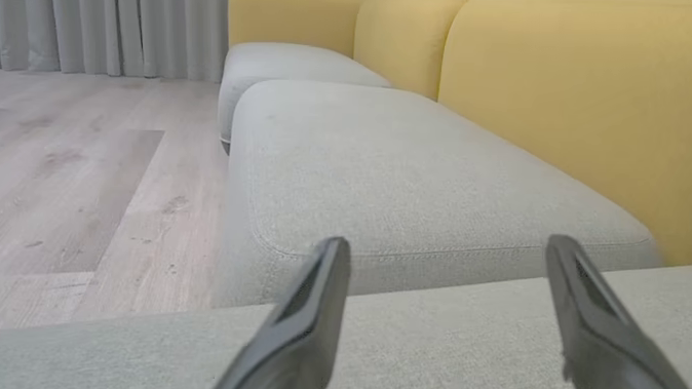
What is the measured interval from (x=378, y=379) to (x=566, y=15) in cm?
94.0

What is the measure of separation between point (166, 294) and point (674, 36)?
1.016 m

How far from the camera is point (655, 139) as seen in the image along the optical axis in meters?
0.693

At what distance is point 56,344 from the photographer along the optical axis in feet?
1.062

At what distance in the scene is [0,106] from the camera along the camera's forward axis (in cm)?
241.0

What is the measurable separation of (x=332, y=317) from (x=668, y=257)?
29.24 inches

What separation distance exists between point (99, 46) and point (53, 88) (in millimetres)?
561

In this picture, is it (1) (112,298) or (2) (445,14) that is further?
(2) (445,14)

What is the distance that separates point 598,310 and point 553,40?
1041 millimetres

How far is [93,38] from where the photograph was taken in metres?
3.279

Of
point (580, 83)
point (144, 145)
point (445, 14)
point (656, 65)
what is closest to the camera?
point (656, 65)

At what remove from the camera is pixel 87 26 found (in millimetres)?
3249

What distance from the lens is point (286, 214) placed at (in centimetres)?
58.7

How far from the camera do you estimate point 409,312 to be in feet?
1.162

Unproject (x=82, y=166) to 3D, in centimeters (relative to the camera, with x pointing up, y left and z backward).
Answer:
(8.4, 80.7, -173.2)

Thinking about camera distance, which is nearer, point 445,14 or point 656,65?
point 656,65

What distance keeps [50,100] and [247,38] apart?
0.933 meters

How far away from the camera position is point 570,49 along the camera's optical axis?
3.018ft

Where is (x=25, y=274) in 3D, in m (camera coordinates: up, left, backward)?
(-0.159, 0.623, -1.099)

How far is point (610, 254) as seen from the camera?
584mm

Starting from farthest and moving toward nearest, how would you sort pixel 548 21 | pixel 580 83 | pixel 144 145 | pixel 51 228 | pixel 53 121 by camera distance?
1. pixel 53 121
2. pixel 144 145
3. pixel 51 228
4. pixel 548 21
5. pixel 580 83

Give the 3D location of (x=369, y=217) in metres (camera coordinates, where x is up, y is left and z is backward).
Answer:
(-0.025, -0.027, -0.572)

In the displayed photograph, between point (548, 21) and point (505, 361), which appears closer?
point (505, 361)
